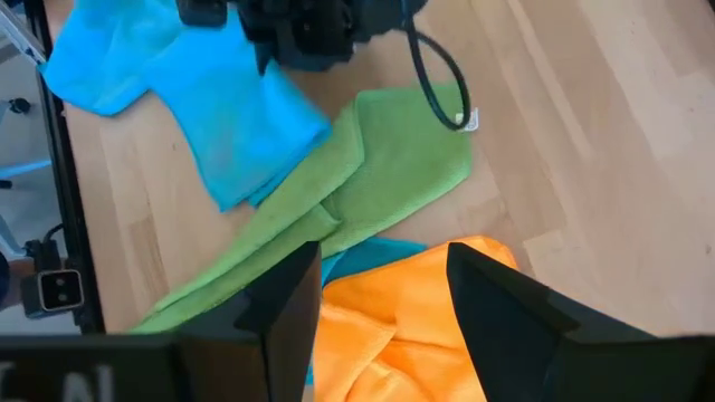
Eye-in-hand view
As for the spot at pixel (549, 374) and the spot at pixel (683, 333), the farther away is the spot at pixel (683, 333).
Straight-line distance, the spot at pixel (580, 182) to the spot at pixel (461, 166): 0.111 meters.
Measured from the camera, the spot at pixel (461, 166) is 0.356 meters away.
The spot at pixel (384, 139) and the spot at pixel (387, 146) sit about 0.009 meters from each other.
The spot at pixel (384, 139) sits 0.382 meters from the camera.
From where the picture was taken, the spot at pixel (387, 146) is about 0.381 meters away.
